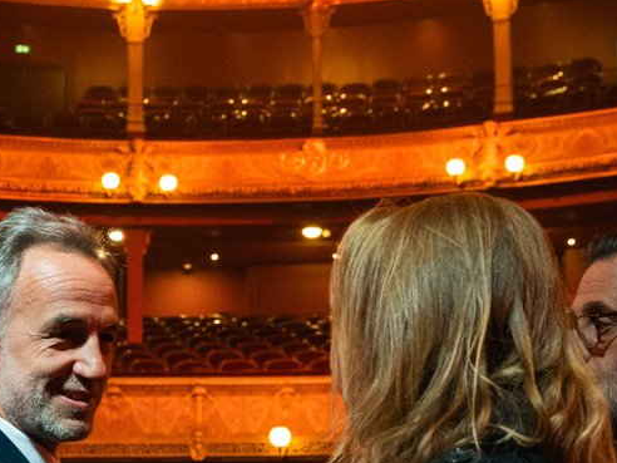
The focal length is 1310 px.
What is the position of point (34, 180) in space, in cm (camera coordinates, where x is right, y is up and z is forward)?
(-413, 79, 1962)

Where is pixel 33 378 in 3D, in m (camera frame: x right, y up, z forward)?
(-0.47, -0.25, 2.19)

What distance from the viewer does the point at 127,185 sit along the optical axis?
65.0 ft

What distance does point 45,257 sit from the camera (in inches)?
89.6

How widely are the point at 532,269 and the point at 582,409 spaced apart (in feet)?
0.60

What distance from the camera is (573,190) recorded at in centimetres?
1922

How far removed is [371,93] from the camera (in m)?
22.6

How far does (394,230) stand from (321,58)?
2238 cm

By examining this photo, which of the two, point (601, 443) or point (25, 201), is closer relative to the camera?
point (601, 443)

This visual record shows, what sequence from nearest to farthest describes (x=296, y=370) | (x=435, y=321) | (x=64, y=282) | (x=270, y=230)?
1. (x=435, y=321)
2. (x=64, y=282)
3. (x=296, y=370)
4. (x=270, y=230)

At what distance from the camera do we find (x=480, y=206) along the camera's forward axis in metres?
1.70

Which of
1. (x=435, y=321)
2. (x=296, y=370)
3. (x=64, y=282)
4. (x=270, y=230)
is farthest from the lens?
(x=270, y=230)

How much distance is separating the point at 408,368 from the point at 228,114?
20.1 metres

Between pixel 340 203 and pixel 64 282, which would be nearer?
pixel 64 282

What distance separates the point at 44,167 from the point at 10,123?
101 cm

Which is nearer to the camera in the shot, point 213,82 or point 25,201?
point 25,201

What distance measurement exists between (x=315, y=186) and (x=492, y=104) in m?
2.94

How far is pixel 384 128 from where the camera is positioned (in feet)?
65.5

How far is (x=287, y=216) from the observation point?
20.2 metres

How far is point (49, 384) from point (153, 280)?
21965mm

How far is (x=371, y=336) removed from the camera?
165 cm

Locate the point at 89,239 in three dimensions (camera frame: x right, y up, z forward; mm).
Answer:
(-399, -13, 2379)

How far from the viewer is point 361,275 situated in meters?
1.68
